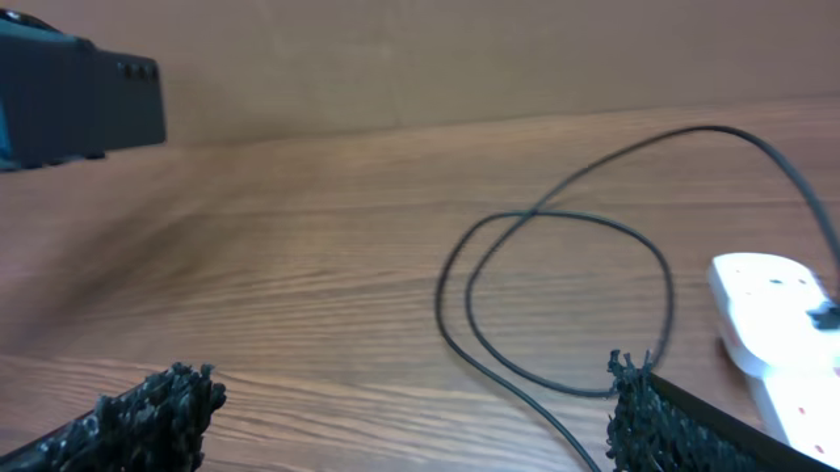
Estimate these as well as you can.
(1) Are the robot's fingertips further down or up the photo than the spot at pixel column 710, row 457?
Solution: Up.
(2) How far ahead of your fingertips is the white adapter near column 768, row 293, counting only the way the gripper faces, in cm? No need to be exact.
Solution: About 20 centimeters.
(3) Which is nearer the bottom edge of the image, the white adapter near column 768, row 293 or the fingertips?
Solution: The fingertips.
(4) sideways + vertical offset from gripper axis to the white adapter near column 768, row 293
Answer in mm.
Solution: Right by 259 millimeters, then down by 98 millimeters.
